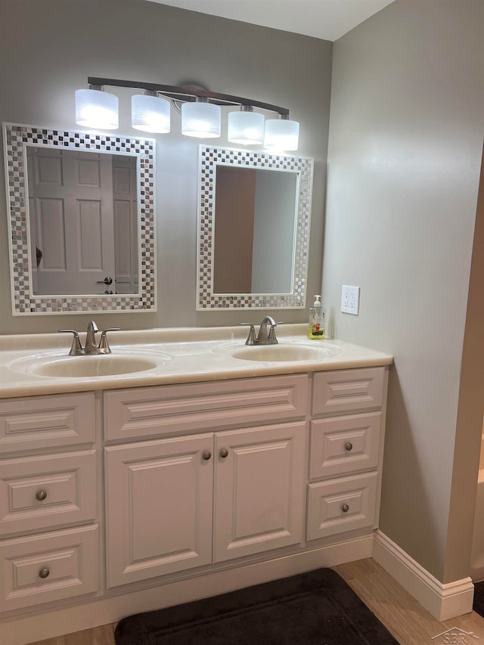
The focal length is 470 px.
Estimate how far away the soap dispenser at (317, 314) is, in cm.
225.6
